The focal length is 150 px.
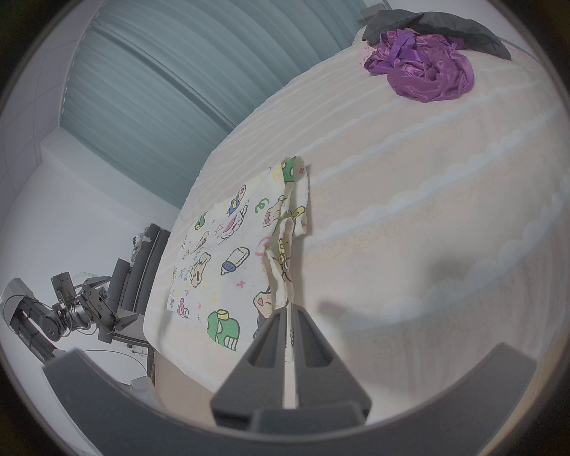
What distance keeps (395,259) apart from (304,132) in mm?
273

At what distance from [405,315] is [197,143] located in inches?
76.37

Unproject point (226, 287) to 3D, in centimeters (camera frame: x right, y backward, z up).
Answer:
(-5.5, -13.7, -5.7)

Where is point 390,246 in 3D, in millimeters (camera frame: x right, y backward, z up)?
(77, -98, -13)

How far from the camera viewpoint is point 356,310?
0.093 meters

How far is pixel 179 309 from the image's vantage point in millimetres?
187

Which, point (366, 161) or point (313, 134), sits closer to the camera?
point (366, 161)

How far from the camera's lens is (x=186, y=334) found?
0.208 metres

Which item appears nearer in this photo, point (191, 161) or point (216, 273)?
point (216, 273)

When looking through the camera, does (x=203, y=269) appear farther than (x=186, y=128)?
No

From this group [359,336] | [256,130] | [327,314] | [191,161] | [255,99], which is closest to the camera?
[359,336]

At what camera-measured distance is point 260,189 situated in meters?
0.190

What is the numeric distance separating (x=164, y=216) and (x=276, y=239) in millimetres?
2532

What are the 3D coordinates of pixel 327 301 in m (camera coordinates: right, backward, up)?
(0.033, -0.109, -0.055)

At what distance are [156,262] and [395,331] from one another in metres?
2.408

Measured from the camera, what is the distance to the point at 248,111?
3.988ft

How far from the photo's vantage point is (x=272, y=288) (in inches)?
4.58

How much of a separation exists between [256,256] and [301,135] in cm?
24.7

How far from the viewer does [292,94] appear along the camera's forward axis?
520mm

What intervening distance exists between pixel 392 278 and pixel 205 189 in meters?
0.659

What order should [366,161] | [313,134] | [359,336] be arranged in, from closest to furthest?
[359,336], [366,161], [313,134]

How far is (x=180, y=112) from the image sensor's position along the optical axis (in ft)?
3.613

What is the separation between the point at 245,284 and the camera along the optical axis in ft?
0.426
